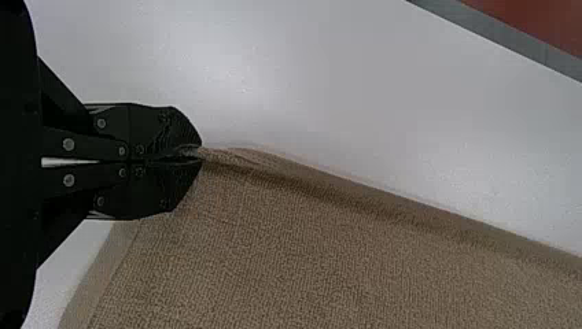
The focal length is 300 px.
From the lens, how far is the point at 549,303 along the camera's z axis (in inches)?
8.69

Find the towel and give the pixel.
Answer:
[330,254]

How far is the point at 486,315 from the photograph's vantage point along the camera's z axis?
21.3 centimetres

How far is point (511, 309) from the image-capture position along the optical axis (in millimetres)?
217

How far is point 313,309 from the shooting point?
0.649 feet
